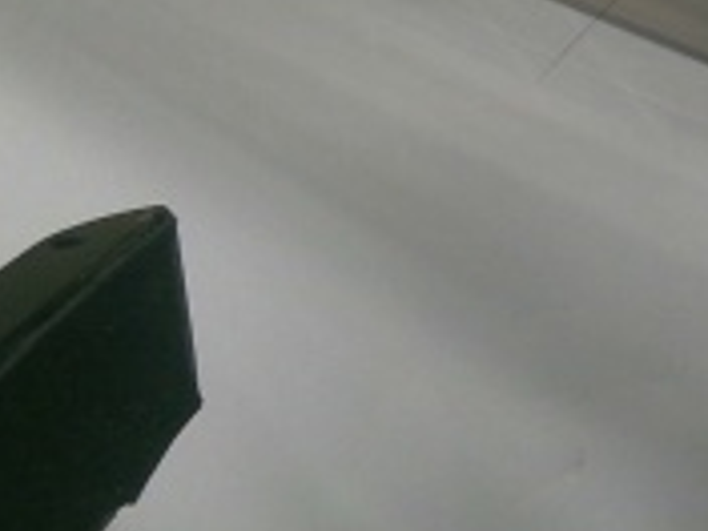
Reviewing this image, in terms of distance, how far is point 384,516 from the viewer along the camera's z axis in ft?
0.41

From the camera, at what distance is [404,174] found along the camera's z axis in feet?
0.54

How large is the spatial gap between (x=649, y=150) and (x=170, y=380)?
0.10 metres

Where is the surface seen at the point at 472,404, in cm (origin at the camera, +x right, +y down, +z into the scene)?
(1.8, 2.1, 13.3)

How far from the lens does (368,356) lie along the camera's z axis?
0.468ft

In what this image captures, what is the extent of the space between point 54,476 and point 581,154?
110 millimetres

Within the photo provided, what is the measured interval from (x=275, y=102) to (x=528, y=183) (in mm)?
57

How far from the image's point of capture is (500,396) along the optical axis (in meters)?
0.13

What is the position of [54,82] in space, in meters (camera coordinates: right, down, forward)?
(-0.061, -0.039, 0.198)

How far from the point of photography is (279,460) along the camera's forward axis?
5.33 inches

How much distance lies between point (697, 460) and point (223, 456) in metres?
0.07

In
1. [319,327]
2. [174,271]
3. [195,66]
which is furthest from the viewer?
[195,66]

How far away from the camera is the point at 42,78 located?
0.657 ft

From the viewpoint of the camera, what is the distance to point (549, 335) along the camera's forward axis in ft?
0.45

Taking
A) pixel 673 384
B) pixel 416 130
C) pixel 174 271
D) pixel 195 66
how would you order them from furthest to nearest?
pixel 195 66 → pixel 416 130 → pixel 673 384 → pixel 174 271

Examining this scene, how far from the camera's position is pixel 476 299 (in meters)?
0.14

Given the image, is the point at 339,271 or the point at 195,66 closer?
the point at 339,271

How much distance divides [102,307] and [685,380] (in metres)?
0.09

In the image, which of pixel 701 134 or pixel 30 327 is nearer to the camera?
pixel 30 327

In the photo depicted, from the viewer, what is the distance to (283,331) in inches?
5.87

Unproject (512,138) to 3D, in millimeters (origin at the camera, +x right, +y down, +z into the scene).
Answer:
(30, -24, 163)

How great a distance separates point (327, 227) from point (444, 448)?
0.05 metres

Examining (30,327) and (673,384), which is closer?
(30,327)
